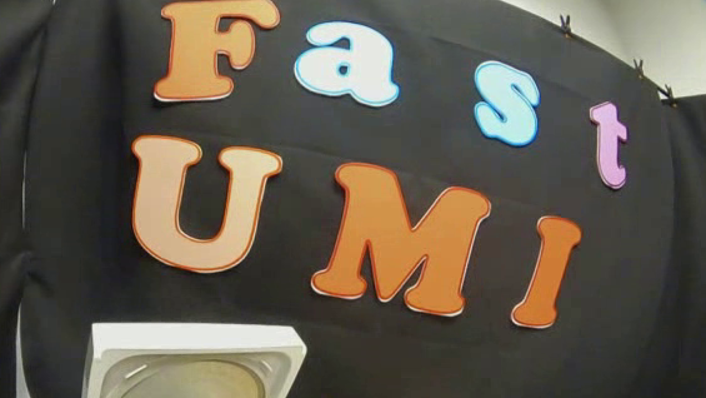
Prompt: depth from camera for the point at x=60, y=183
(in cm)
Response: Maybe 73.7 cm.

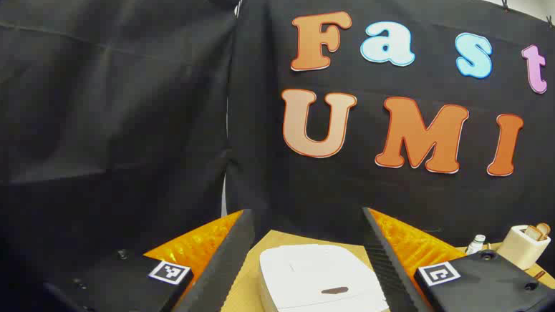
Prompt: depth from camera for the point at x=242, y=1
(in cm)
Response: Maybe 97.3 cm.

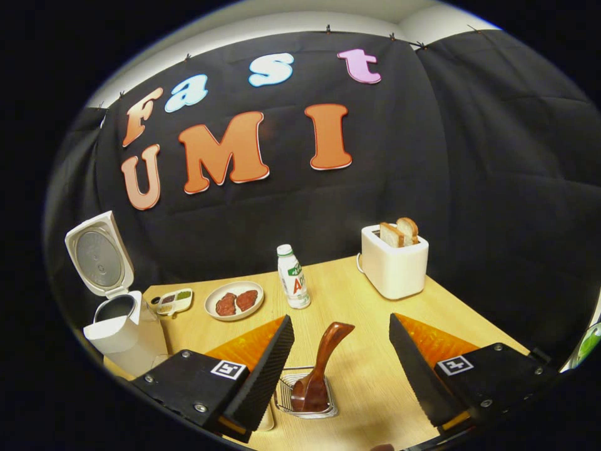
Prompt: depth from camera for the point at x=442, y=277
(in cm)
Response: Maybe 75.2 cm.

